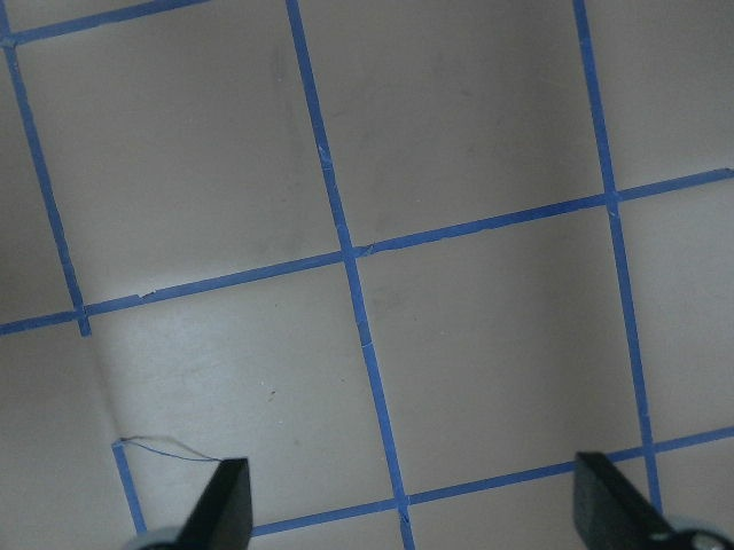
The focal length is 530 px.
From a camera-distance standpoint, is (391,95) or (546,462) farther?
(546,462)

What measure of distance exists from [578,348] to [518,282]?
0.276 feet

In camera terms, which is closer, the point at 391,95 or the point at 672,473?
the point at 391,95

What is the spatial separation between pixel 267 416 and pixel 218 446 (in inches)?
2.15

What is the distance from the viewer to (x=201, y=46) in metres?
0.45

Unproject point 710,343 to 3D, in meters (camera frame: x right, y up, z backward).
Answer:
(0.315, -0.063, -0.491)

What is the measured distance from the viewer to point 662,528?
0.11m

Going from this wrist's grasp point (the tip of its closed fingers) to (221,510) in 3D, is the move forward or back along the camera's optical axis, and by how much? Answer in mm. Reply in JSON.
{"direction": "back", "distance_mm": 42}

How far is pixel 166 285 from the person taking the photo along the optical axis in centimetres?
47.7

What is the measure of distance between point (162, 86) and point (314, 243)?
0.19 metres

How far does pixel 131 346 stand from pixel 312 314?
16.7cm

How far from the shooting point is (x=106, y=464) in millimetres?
497

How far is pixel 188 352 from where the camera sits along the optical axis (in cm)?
48.5

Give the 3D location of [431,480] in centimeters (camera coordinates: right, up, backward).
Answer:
(5.9, -19.4, -50.4)

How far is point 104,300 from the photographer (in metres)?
0.48

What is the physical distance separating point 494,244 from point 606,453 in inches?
8.92

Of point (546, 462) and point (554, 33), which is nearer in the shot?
point (554, 33)

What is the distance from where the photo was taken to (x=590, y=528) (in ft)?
0.44

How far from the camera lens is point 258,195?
1.535ft

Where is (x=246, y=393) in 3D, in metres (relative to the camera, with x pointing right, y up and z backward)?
(-0.113, -0.109, -0.490)

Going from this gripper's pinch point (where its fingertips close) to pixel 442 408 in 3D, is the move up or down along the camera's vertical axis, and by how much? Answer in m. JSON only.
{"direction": "down", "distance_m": 0.066}

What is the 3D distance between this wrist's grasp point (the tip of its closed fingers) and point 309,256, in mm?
331

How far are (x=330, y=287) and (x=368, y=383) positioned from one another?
96 mm

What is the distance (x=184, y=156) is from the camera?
463 millimetres

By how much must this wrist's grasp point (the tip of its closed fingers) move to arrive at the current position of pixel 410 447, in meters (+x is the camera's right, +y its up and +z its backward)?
(0.026, -0.104, -0.339)
